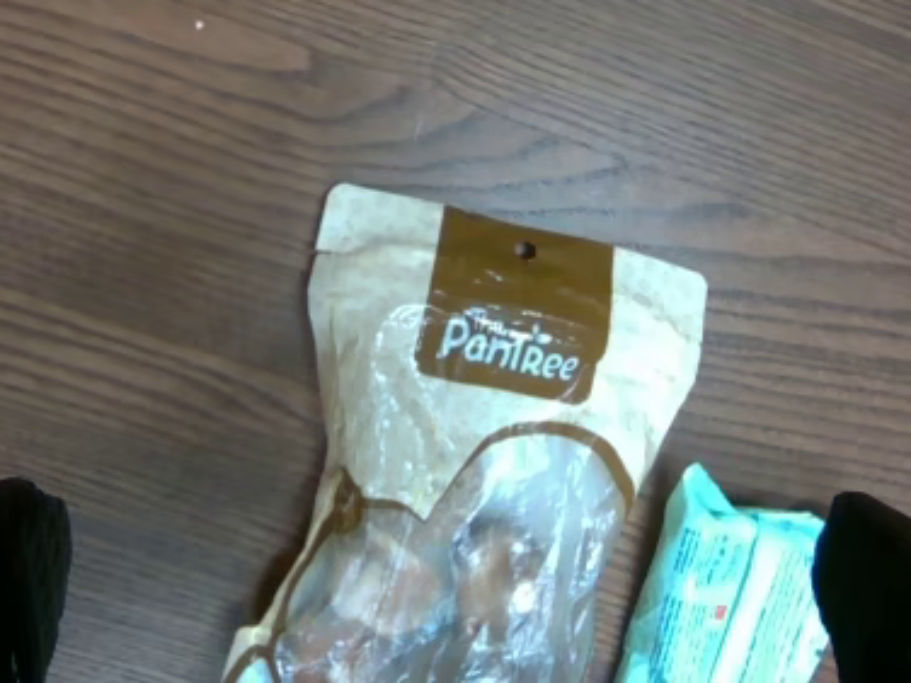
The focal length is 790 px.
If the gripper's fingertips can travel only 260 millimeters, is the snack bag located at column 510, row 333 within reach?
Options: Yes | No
Yes
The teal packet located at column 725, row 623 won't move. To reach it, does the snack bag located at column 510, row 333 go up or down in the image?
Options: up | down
down
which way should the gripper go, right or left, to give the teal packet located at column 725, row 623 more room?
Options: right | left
left
